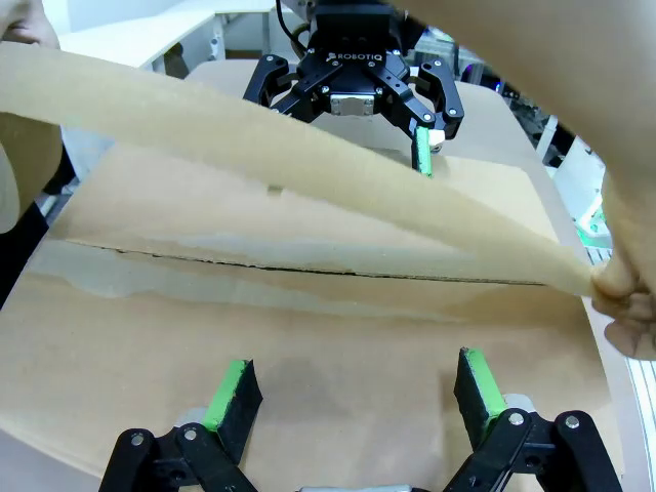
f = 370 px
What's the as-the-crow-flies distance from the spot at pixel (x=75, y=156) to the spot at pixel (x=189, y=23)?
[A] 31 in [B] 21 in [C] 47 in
[C] 47 in
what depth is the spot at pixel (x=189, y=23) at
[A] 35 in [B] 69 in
[A] 35 in
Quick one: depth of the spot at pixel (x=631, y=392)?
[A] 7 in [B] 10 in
[B] 10 in
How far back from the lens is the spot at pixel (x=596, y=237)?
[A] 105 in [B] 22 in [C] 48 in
[B] 22 in
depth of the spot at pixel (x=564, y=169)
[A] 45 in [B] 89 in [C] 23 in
[C] 23 in
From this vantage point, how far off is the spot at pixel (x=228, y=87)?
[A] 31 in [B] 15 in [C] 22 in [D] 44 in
[C] 22 in
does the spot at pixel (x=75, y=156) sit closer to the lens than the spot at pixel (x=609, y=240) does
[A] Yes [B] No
[B] No
